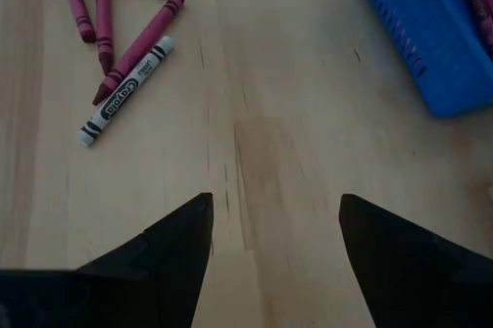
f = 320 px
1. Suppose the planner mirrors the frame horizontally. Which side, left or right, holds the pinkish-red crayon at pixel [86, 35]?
Right
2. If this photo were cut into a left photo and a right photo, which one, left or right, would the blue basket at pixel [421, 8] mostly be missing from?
Left
